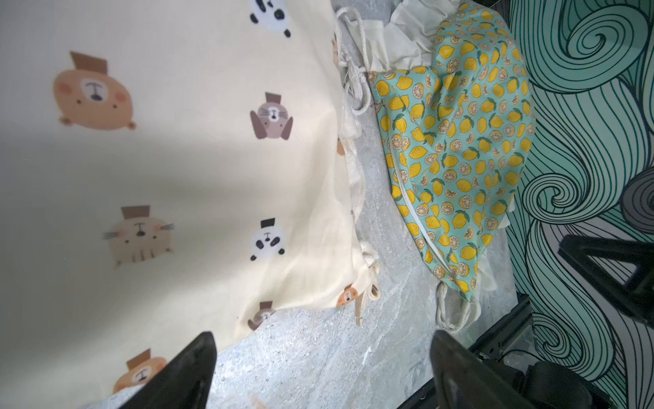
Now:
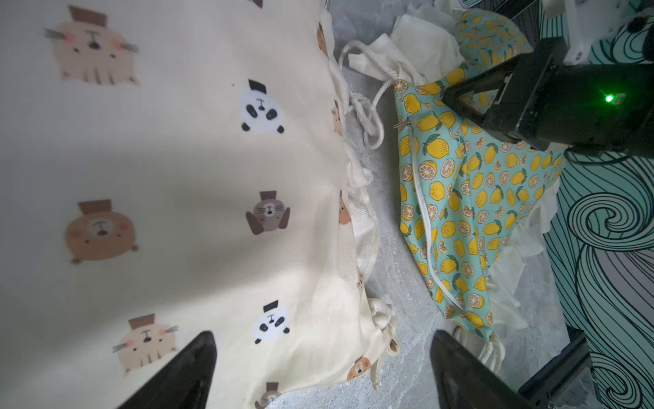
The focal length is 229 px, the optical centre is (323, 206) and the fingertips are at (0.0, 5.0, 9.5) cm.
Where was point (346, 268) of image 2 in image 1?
[342, 193]
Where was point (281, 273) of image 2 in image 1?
[280, 189]
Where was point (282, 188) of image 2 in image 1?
[286, 94]
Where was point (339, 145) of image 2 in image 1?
[336, 75]
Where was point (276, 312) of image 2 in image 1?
[273, 230]
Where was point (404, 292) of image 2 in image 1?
[385, 245]
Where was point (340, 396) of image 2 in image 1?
[324, 334]
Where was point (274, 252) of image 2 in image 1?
[274, 163]
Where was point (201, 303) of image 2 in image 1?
[201, 202]
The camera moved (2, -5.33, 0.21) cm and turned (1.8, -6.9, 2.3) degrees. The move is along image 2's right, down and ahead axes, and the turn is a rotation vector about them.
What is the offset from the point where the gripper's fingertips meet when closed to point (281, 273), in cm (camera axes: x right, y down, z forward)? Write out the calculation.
In image 1: (280, 189)
Lens distortion: small
With the camera's turn undone = (280, 189) rotated by (-1.8, 6.9, -2.3) degrees = (308, 198)
Shift in y = 198 - 273 = -75 px
Pixels from centre = 198 - 206 = -8 px
Depth = (focal length · move down - pixels from centre · move ahead) / shift = (229 · (-5.33) - (-8) · 0.21) / (-75) = (-1220.57 - (-1.68)) / (-75) = -1218.89 / (-75) = 16.3 cm
Right of the camera ≈ -3.0 cm
Down from the camera ≈ 4.5 cm
Offset = (right, down, depth) - fingertips = (-3.0, 4.5, 16.3) - (0.0, 5.0, 9.5) = (-3.0, -0.5, 6.8) cm
Between the fingers? no
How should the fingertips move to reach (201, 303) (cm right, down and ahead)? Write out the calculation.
In image 1: (201, 202)
Lens distortion: small, but non-square pixels can throw off triangulation
Estimated depth ≈ 14.9 cm
Right of the camera ≈ -7.9 cm
Down from the camera ≈ 5.9 cm
Offset = (right, down, depth) - fingertips = (-7.9, 5.9, 14.9) - (0.0, 5.0, 9.5) = (-7.9, 0.9, 5.4) cm
Between the fingers? no
